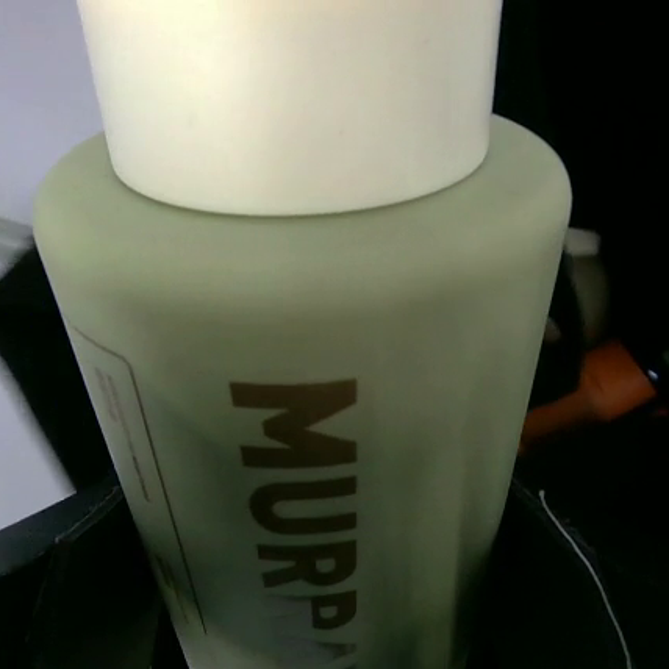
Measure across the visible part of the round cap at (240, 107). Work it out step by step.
True span ≈ 4.2 cm
Edges: (100, 107), (491, 107)
Apparent span = 491 - 100 = 391 px
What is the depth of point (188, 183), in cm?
6.1
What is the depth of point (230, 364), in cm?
6.1
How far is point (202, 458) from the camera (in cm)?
7.1
